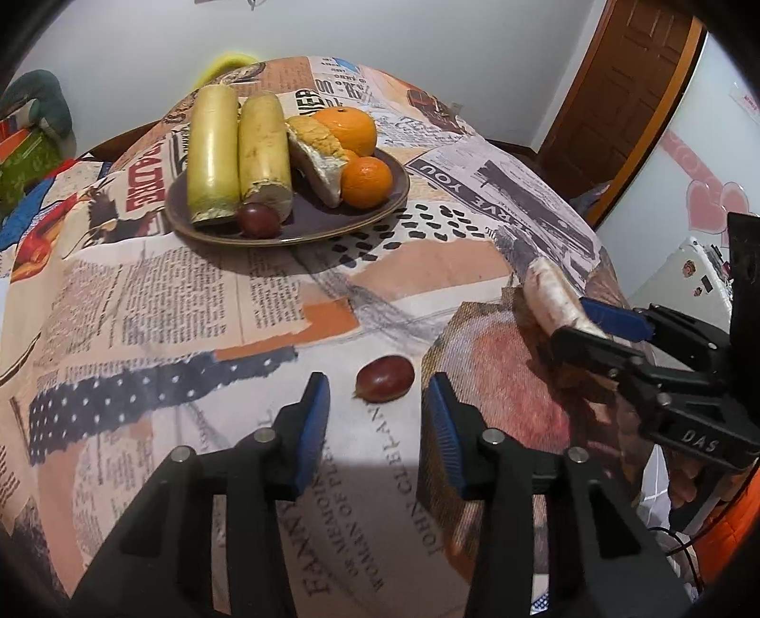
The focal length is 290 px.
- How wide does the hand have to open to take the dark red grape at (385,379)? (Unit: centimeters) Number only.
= 2.8
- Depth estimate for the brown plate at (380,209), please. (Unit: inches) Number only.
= 7.2
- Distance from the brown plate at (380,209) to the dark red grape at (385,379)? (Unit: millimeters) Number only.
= 111
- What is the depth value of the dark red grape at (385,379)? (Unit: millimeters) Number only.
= 125
